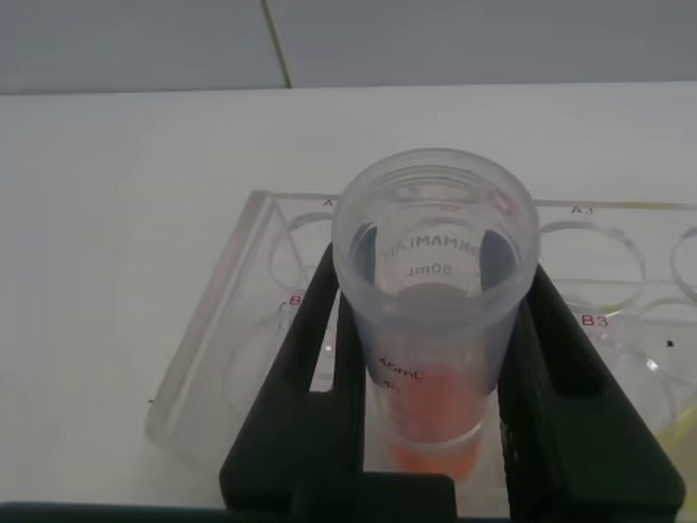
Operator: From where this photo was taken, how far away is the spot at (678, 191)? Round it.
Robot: 22 cm
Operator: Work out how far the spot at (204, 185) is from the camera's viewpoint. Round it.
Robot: 29 cm
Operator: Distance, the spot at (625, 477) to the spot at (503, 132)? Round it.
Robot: 24 cm
